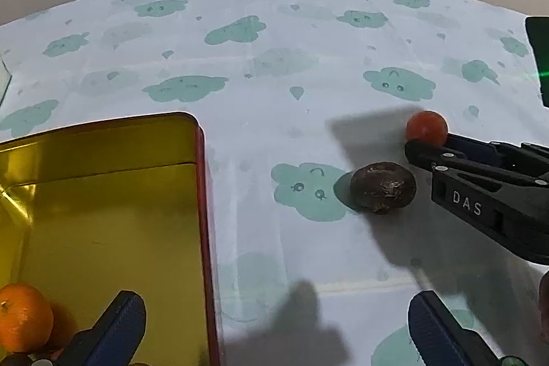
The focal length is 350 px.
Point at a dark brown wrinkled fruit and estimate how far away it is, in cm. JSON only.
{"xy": [383, 188], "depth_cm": 18.9}
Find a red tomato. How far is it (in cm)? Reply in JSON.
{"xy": [426, 125], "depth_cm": 22.5}
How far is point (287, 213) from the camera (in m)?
0.21
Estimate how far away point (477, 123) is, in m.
0.27
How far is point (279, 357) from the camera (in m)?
0.16
